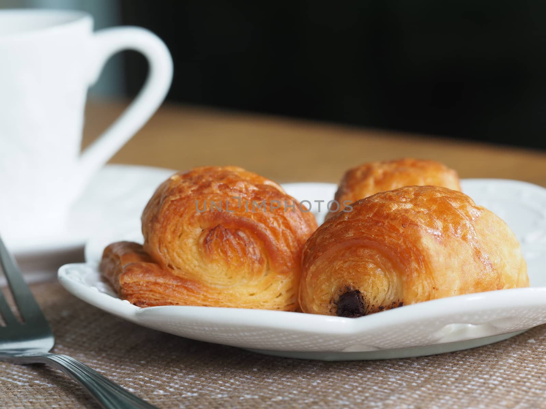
the cup handle near column 141, row 101 tip-to-tip length: 3 inches
true distance the white saucer near column 98, row 209 to the golden brown pastry near column 407, row 253: 7 inches
the white saucer near column 98, row 209 vs the golden brown pastry near column 407, row 253 farther: The white saucer
the cup handle near column 141, row 101 z distance from camera: 17 inches
